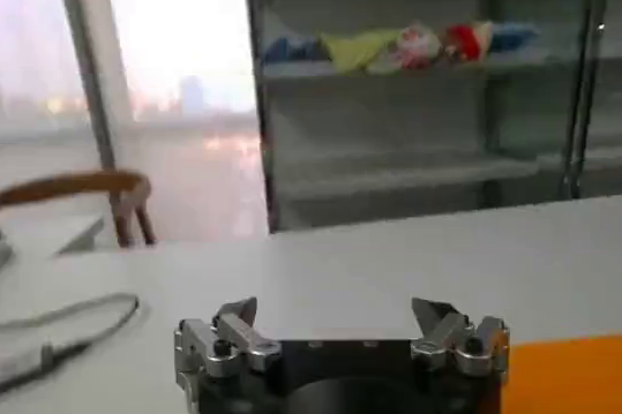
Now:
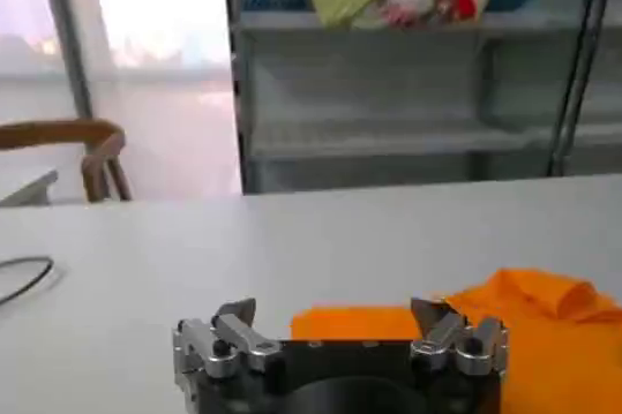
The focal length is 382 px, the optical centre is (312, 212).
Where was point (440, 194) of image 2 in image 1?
[477, 220]
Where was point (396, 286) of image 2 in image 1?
[463, 305]
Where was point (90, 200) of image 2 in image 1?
[122, 246]
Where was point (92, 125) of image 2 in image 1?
[119, 175]
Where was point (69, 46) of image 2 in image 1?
[95, 101]
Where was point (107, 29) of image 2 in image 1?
[132, 86]
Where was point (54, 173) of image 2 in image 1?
[101, 220]
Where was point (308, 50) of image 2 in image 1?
[322, 95]
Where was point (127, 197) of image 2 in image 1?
[153, 242]
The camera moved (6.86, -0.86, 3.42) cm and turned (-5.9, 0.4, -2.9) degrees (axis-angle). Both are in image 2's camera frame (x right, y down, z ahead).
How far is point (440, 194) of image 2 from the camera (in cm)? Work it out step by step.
Match in image 1: (477, 220)
Lens distortion: small
Corrected for the turn = (477, 220) rotated by (5.9, -0.4, 2.9) degrees = (475, 189)
Disparity in x = 475 - 440 = 35 px
Pixels from centre = 475 - 312 = 163 px
Depth = (focal length × move right - pixels from centre × move ahead) / disparity = (382 × 6.86 - 163 × 3.42) / 35 = (2620.52 - 557.46) / 35 = 2063.06 / 35 = 58.9 cm
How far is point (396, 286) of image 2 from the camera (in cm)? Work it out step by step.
Match in image 1: (463, 305)
Lens distortion: small
Corrected for the turn = (463, 305) rotated by (5.9, -0.4, 2.9) degrees = (453, 271)
Disparity in x = 453 - 396 = 57 px
Pixels from centre = 453 - 312 = 141 px
Depth = (focal length × move right - pixels from centre × move ahead) / disparity = (382 × 6.86 - 141 × 3.42) / 57 = (2620.52 - 482.22) / 57 = 2138.3 / 57 = 37.5 cm
